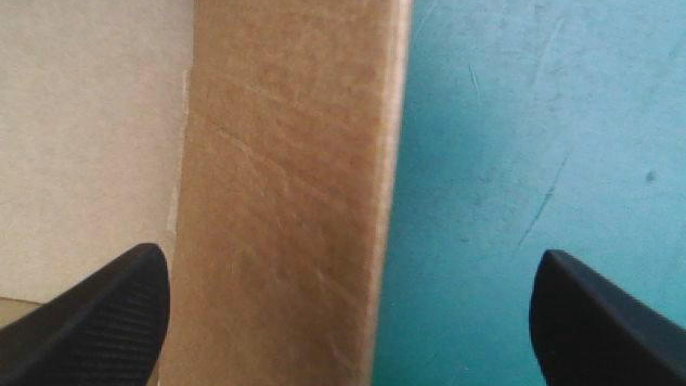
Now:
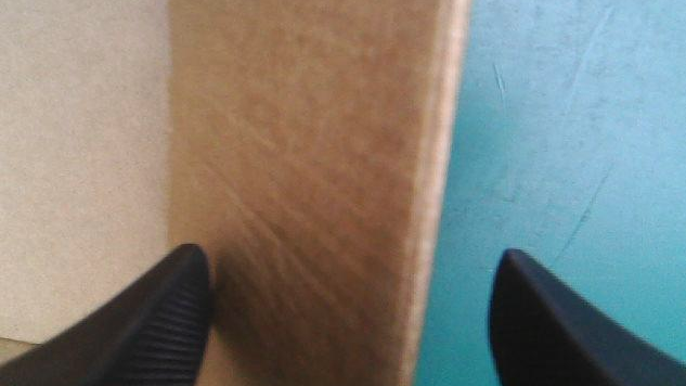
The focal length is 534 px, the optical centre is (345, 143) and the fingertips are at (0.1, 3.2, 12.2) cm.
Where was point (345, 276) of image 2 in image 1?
[336, 176]
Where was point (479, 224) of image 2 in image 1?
[460, 201]
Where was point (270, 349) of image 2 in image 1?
[275, 260]
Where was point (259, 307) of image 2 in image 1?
[266, 230]
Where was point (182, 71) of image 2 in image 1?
[204, 60]
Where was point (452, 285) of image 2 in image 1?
[438, 255]
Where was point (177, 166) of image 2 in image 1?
[193, 139]
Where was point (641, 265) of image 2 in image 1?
[599, 236]
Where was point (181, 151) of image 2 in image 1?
[198, 126]
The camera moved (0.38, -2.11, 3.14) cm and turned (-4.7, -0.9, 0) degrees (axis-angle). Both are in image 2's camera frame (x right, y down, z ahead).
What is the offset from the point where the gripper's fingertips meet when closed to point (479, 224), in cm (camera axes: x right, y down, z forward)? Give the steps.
In image 1: (460, 201)
Lens distortion: small
Without the rotation = (460, 201) rotated by (4.7, 0.9, 0) degrees = (468, 157)
Disparity in y = 157 − 224 = -67 px
Pixels from centre = 157 − 143 = 14 px
Depth = (focal length × move down − pixels from centre × move ahead) ÷ disparity = (534 × (-2.11) − 14 × 3.14) ÷ (-67) = (-1126.74 − 43.96) ÷ (-67) = -1170.7 ÷ (-67) = 17.5 cm
Right of the camera = (x − centre x) × depth ÷ focal length = (479 − 345) × 17.5 ÷ 534 = 4.4 cm
Down from the camera = (y − centre y) × depth ÷ focal length = (224 − 143) × 17.5 ÷ 534 = 2.7 cm
Offset = (right, down, depth) − fingertips = (4.4, 2.7, 17.5) − (0.1, 3.2, 12.2) = (4.3, -0.5, 5.3) cm
Is that point where the fingertips would close? no
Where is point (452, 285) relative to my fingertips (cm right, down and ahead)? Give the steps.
In image 1: (438, 255)
Lens distortion: small
Without the rotation = (438, 255) rotated by (4.7, 0.9, 0) degrees = (445, 210)
Disparity in y = 210 − 285 = -75 px
Pixels from centre = 210 − 143 = 67 px
Depth = (focal length × move down − pixels from centre × move ahead) ÷ disparity = (534 × (-2.11) − 67 × 3.14) ÷ (-75) = (-1126.74 − 210.38) ÷ (-75) = -1337.12 ÷ (-75) = 17.8 cm
Right of the camera = (x − centre x) × depth ÷ focal length = (452 − 345) × 17.8 ÷ 534 = 3.6 cm
Down from the camera = (y − centre y) × depth ÷ focal length = (285 − 143) × 17.8 ÷ 534 = 4.7 cm
Offset = (right, down, depth) − fingertips = (3.6, 4.7, 17.8) − (0.1, 3.2, 12.2) = (3.5, 1.5, 5.6) cm
Is that point where the fingertips would close? no
